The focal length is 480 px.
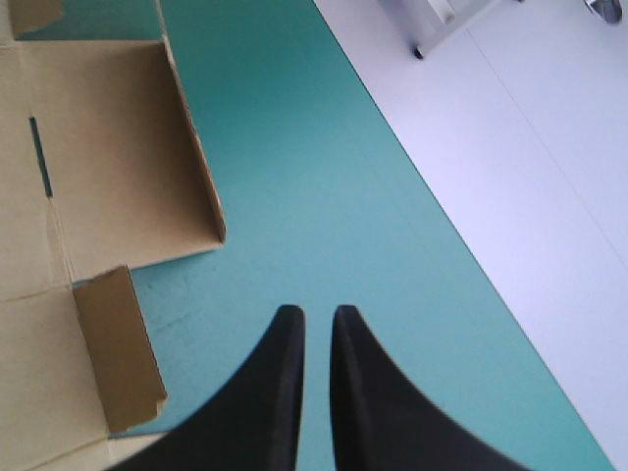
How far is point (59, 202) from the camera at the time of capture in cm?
32.6

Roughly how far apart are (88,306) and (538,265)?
152.9 cm

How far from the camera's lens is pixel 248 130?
420mm

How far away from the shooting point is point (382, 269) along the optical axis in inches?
17.66

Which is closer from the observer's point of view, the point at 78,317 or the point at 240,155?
the point at 78,317

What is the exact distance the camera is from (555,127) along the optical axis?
72.67 inches

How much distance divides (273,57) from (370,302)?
0.245m

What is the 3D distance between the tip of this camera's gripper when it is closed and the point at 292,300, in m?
0.273

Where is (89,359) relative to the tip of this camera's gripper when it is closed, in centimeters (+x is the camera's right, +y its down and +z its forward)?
(-14.2, 6.1, 18.7)

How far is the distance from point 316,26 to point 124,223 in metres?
0.287

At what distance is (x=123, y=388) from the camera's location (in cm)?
28.0

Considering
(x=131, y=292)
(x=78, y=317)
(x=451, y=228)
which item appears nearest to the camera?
(x=131, y=292)

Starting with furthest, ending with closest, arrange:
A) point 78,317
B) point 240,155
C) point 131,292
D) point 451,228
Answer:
1. point 451,228
2. point 240,155
3. point 78,317
4. point 131,292

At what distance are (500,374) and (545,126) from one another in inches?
61.60

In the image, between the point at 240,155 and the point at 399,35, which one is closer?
the point at 240,155

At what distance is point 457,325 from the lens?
475mm

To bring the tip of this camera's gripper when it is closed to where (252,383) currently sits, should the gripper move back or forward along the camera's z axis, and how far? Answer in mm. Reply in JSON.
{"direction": "back", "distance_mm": 39}

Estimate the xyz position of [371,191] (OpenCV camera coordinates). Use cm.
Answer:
(5.7, -2.0, 47.0)

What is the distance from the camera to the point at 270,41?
1.515ft

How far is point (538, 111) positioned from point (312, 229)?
167.5cm

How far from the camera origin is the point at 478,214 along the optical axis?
150.0 centimetres

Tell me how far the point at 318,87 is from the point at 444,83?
4.087 ft

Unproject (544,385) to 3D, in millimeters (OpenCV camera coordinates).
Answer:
(242, 181, 513)

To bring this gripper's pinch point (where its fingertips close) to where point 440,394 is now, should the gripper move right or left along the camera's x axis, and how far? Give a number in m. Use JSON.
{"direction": "right", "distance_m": 0.113}

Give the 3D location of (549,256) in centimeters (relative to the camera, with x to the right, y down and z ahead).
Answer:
(77.3, 14.4, 160.0)

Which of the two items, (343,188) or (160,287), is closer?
(160,287)

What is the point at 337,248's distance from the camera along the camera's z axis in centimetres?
42.9
